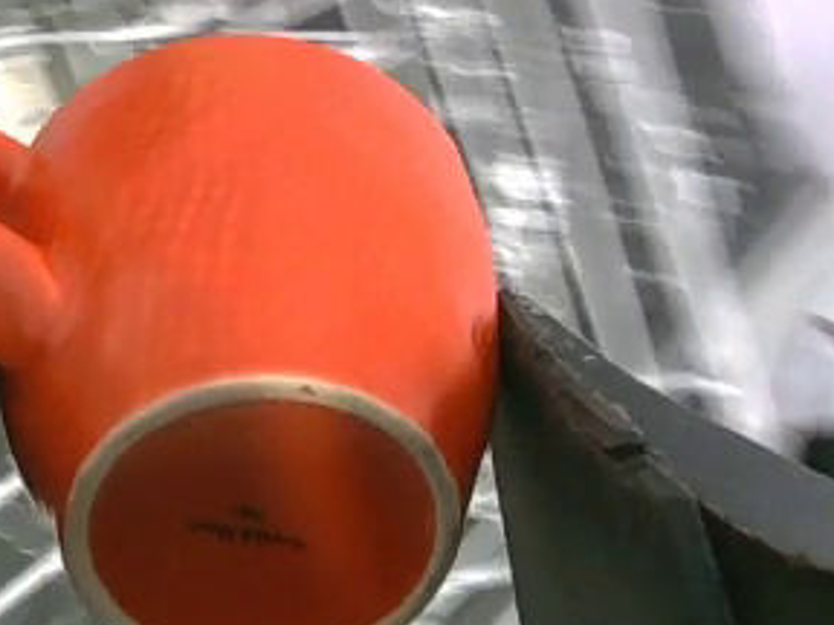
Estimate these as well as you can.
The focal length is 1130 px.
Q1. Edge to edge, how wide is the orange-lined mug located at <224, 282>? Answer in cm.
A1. about 5.9 cm

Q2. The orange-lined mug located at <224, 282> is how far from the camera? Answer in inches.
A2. about 4.2 in

